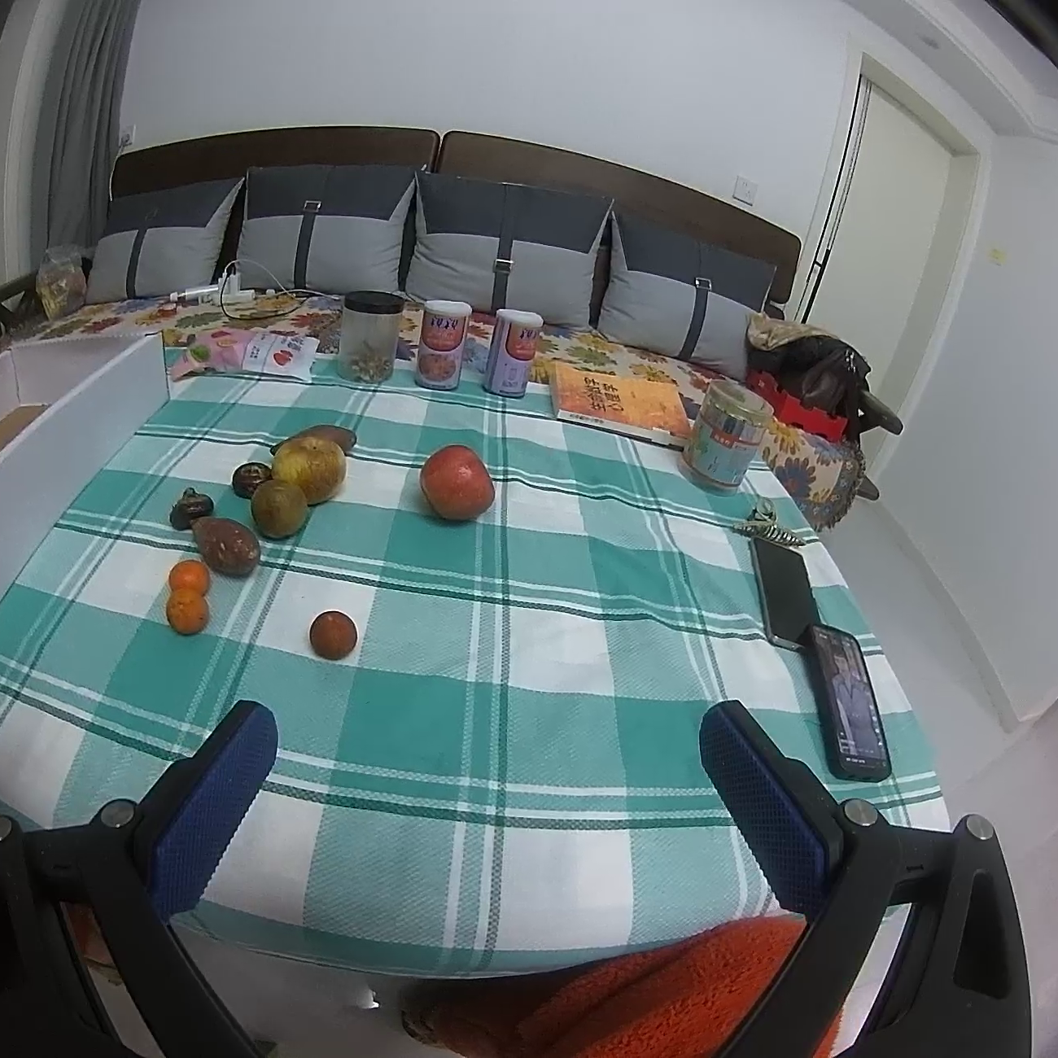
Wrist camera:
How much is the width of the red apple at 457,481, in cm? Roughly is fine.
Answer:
I'd put it at 6 centimeters.
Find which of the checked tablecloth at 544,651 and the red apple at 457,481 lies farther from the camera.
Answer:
The red apple, I'd say.
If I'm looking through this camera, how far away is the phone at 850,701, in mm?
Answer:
Maybe 344 millimeters.
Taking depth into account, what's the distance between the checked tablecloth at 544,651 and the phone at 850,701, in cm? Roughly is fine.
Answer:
~29 centimeters
